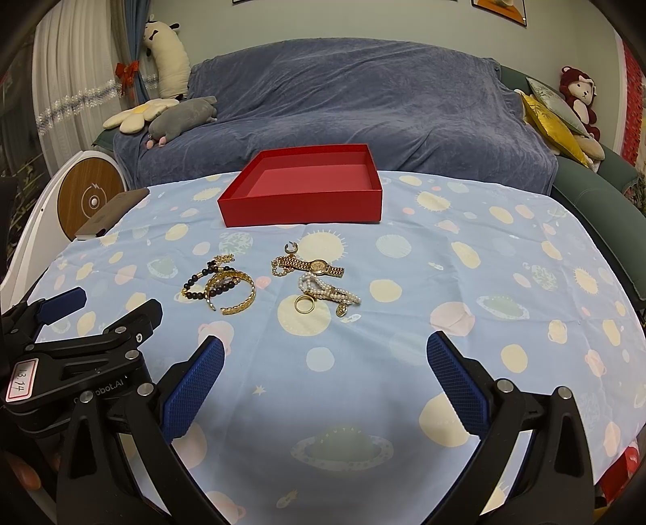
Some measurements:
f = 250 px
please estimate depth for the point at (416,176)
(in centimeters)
~48.2 centimeters
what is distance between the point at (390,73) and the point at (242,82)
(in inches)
~34.9 inches
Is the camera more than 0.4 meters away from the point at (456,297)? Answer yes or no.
no
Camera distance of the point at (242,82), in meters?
~1.195 meters
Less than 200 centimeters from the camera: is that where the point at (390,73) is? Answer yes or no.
yes
